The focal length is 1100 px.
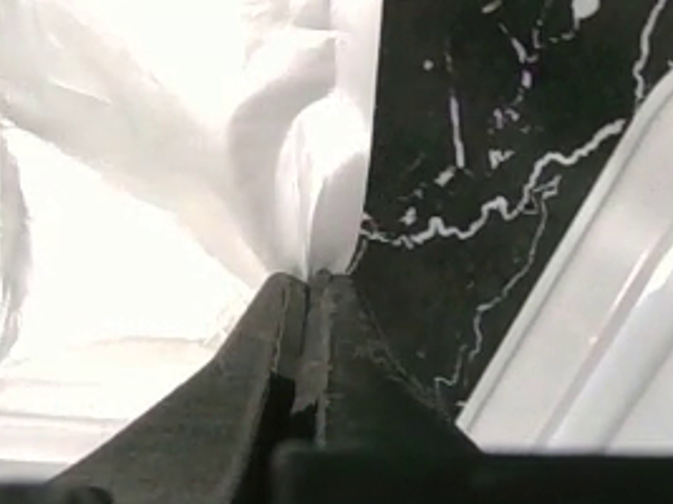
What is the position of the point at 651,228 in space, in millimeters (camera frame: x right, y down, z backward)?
(67, -5, -231)

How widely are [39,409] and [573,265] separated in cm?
12.8

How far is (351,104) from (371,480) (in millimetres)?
109

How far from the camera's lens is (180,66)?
0.457 ft

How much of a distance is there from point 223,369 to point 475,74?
0.565 feet

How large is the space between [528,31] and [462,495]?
0.759 ft

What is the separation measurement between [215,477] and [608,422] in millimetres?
179

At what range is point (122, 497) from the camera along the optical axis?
0.247ft

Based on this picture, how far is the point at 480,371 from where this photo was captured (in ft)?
0.897

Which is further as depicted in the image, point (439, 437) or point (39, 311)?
point (39, 311)

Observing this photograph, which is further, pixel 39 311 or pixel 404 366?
pixel 404 366

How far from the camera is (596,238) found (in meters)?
0.239

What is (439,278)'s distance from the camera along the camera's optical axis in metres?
0.276

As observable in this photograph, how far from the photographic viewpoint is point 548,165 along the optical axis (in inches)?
10.07

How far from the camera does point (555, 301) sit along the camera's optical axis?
24.6 cm

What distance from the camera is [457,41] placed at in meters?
0.265

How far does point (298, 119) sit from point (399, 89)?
0.138 m

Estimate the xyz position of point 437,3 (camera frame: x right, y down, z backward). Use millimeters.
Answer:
(25, -62, -266)

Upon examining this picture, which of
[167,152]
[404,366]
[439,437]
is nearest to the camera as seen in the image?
[439,437]

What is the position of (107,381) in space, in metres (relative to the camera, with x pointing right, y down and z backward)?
(-0.033, 0.018, -0.159)

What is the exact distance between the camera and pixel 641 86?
241 mm

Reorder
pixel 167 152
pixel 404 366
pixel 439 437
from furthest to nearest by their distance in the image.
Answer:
pixel 404 366
pixel 167 152
pixel 439 437
